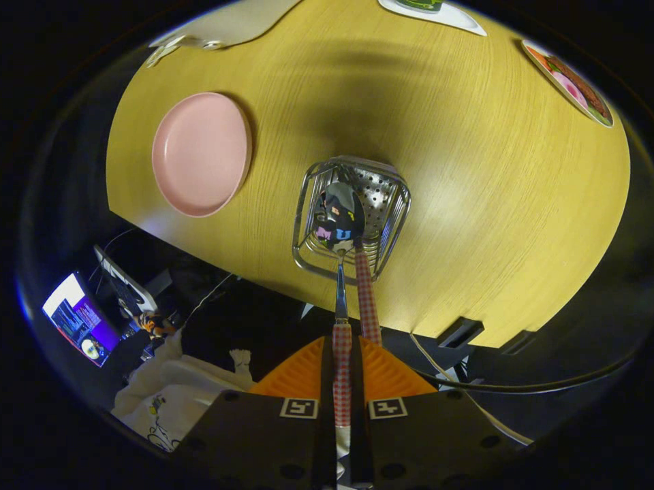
Would the surface at (x=445, y=173) be farther from the viewpoint than the pink plate @ (x=201, y=153)?

nope

Depth of the surface at (x=205, y=167) from the viewer?

27.4 cm

I'd like the distance from the camera to the surface at (x=428, y=172).

21.5 cm

how much further is the surface at (x=406, y=297) than the surface at (x=268, y=152) from the cam

6.5 cm

For this image, is the surface at (x=300, y=405) less than 8.8 cm away from the camera?

yep

